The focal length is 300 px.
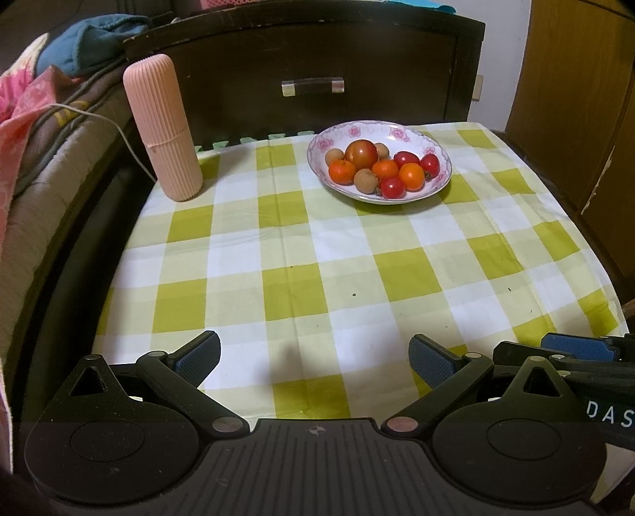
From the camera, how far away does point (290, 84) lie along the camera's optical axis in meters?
0.361

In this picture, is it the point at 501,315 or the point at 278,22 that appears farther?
the point at 278,22

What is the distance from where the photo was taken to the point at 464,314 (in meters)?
0.249

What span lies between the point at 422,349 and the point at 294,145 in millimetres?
372

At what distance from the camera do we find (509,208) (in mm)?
325

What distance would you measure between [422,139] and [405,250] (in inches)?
7.38

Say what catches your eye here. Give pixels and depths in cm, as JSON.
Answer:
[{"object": "flowered bowl", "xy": [413, 137], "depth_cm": 37.9}, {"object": "green-and-white checked tabletop", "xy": [302, 254], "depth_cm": 29.7}]

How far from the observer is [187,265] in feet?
0.951

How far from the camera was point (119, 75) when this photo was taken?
295 millimetres

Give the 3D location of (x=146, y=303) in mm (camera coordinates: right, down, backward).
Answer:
(-171, 35, -261)

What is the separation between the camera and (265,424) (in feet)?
0.200

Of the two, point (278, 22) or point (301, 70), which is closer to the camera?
point (278, 22)

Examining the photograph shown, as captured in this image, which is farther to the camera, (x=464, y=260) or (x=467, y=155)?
(x=467, y=155)

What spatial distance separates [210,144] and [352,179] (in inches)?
10.07

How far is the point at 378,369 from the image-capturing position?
225 millimetres

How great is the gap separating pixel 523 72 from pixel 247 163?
95.9 centimetres

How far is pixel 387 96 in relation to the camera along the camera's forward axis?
0.401m

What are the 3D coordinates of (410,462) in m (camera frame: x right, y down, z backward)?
(0.018, 0.038, -0.047)
